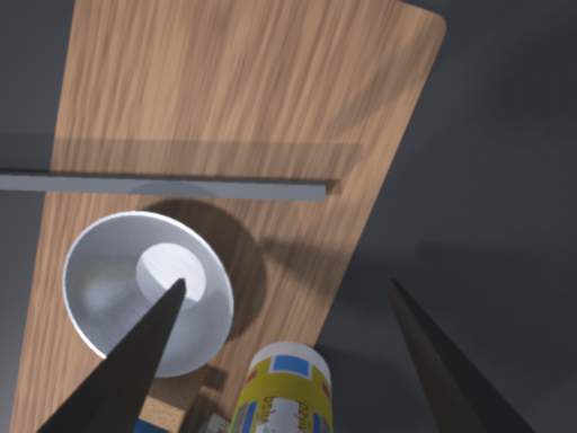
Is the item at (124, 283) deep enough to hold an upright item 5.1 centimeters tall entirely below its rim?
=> no
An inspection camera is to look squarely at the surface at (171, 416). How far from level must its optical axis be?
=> 90 degrees
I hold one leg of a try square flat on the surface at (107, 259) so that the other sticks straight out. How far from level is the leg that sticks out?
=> 45 degrees
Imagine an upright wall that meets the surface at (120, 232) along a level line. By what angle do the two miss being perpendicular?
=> 48 degrees
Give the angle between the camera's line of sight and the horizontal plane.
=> 76 degrees
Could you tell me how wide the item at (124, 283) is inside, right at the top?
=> 10.0 centimeters
